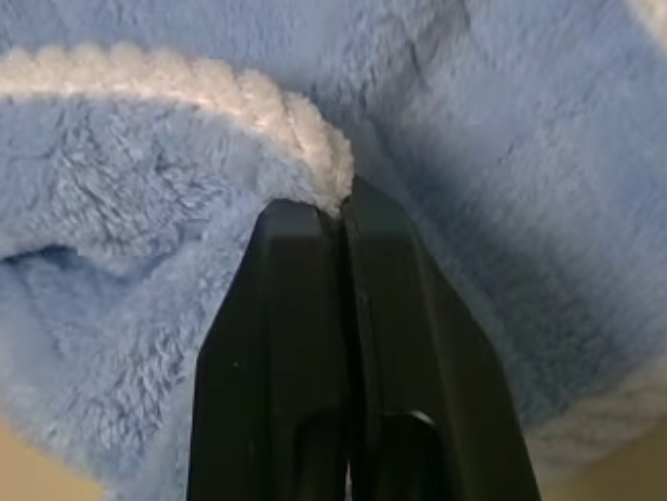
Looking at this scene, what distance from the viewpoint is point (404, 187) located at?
0.457ft

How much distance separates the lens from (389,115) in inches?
5.44

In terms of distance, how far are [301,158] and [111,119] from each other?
4.0cm

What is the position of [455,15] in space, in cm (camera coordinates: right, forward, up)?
(2.2, 14.4, 4.3)

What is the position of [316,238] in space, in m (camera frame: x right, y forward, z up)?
(-0.002, 0.107, 0.002)

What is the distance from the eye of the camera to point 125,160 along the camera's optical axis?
142mm

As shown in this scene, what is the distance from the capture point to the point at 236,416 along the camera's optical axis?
0.278ft

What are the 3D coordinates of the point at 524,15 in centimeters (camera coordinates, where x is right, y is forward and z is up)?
(3.4, 14.5, 4.2)

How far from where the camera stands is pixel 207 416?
0.277ft

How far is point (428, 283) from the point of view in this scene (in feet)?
0.332

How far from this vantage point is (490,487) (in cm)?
7.9

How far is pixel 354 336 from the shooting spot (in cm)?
9.6

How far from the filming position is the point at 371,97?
0.452ft

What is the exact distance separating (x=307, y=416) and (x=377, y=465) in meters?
0.010
